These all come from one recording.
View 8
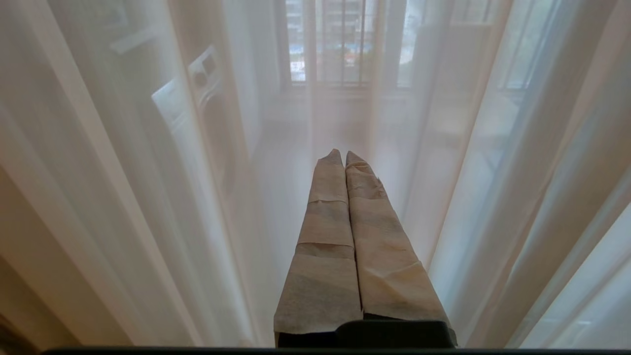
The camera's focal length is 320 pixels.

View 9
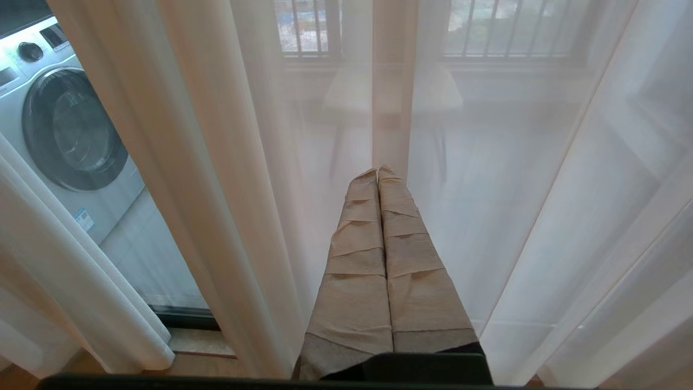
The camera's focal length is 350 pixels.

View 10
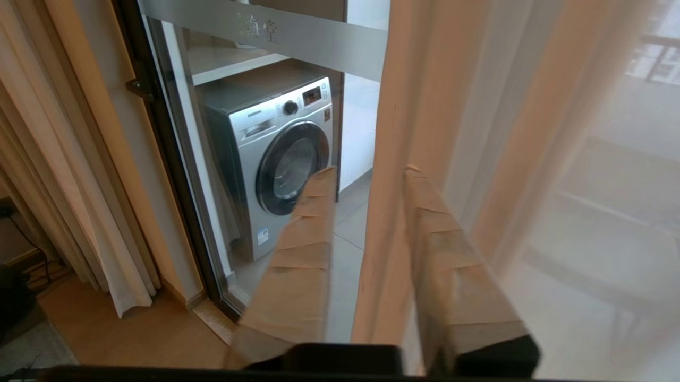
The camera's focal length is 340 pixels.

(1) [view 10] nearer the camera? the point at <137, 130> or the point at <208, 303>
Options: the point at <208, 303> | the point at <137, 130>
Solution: the point at <137, 130>
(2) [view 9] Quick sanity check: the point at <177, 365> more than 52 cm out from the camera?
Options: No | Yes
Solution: Yes
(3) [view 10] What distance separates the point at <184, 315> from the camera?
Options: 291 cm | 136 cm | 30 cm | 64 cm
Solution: 136 cm
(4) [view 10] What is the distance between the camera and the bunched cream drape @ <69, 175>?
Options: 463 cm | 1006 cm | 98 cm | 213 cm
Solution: 98 cm
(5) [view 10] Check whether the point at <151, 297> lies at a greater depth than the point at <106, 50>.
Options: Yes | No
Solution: Yes
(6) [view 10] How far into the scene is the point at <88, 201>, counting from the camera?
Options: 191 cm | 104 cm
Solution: 104 cm
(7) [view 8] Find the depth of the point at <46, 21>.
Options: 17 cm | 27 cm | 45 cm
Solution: 45 cm
